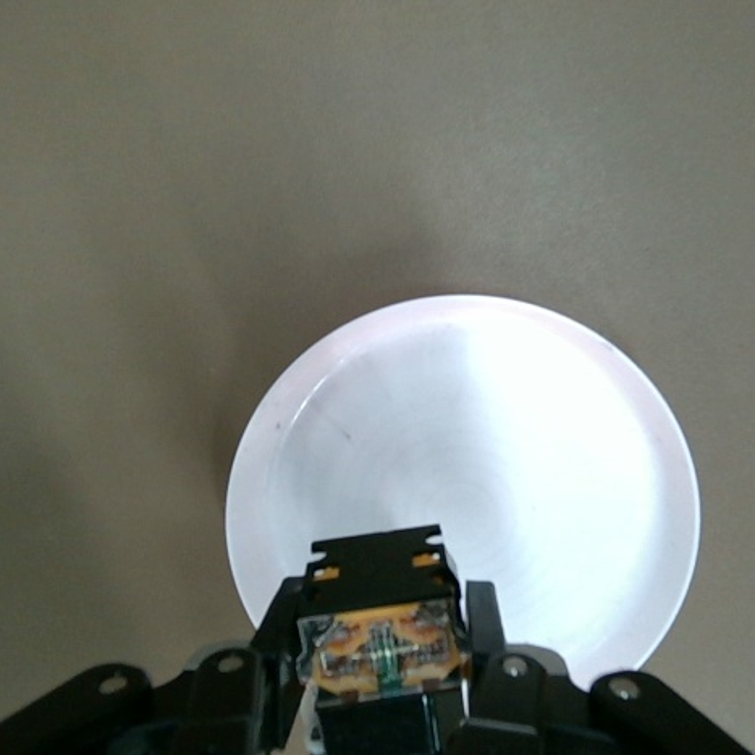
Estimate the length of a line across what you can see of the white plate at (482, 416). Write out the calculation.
True size ≈ 18.0 cm
Edges: (243, 435), (699, 521)
Apparent size = √((699 - 243)² + (521 - 435)²) = 464 px
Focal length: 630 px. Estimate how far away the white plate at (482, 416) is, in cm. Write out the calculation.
Depth = focal length · true size / apparent size = 630 · 18.0 / 464 = 24.4 cm
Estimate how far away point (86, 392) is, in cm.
25.2
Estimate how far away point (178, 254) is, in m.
0.243
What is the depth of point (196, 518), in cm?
26.1
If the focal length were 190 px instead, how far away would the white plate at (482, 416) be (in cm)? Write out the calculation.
Depth = focal length · true size / apparent size = 190 · 18.0 / 464 = 7.4 cm
